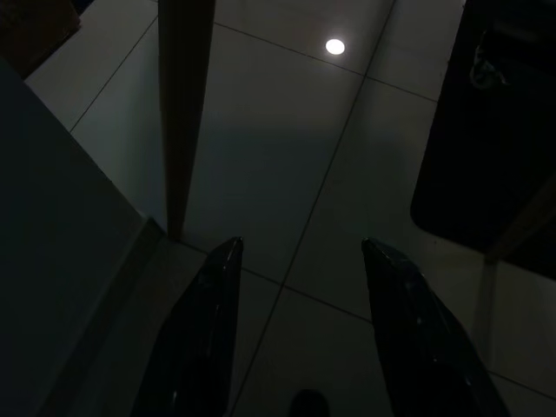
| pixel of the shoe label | not in this picture |
| wooden table leg pixel | [184, 113] |
| est. distance the surface at [160, 31] to the surface at [17, 24] | 720 mm |
| depth offset the surface at [317, 75] relative to the surface at [76, 393] | 318 mm |
